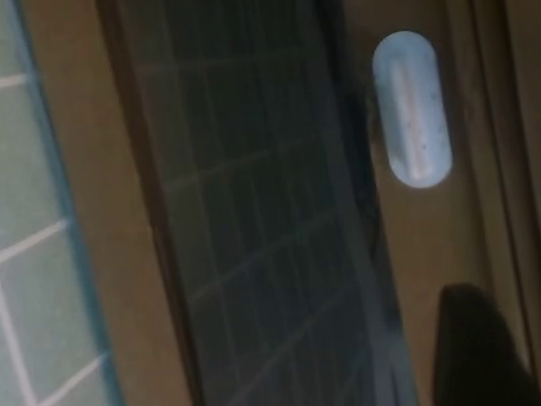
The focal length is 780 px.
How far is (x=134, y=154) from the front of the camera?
234mm

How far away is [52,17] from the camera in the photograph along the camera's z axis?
0.23 metres

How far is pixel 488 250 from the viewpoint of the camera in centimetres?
19.4

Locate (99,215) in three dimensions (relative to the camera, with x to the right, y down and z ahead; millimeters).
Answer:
(-54, 4, 246)

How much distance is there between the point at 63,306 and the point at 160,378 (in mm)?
41

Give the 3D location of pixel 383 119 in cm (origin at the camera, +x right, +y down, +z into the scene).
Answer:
(2.9, -2.1, 19.7)

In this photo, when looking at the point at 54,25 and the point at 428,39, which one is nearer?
the point at 428,39

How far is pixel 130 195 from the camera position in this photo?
239 millimetres

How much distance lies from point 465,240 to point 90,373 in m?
0.14

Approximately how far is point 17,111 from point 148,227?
0.192ft

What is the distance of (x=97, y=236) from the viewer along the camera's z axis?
0.817 ft

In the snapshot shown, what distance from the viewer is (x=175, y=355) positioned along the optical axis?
0.808ft

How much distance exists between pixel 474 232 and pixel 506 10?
0.06 meters

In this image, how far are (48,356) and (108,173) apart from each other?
65 mm

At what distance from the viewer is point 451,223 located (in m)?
0.20

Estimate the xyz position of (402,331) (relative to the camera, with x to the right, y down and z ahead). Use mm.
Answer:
(36, 36, 215)

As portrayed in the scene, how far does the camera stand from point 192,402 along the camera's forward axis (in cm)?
24.9

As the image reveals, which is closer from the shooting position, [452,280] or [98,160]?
[452,280]

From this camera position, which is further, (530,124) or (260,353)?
(260,353)

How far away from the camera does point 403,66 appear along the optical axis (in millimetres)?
190
